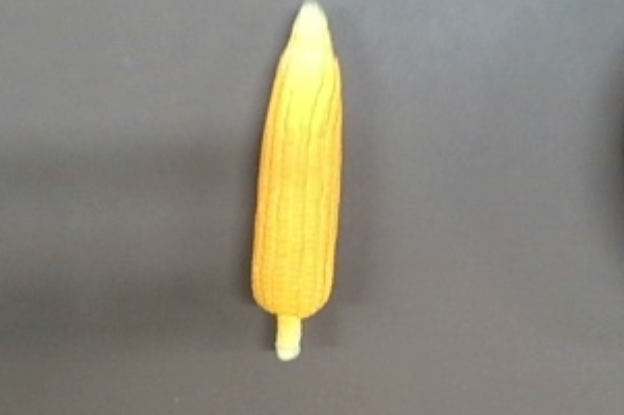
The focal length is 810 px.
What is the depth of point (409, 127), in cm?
48.5
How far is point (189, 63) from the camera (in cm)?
48.2
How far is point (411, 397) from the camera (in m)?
0.511
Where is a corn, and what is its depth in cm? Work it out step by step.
Pixel: (301, 133)
Edge pixels: (286, 360), (312, 2)
Span in the image = √((312 − 286)² + (360 − 2)²) = 359 px
True span ≈ 20.9 cm
Depth = focal length × true span ÷ span in the image = 810 × 20.9 ÷ 359 = 47.2 cm
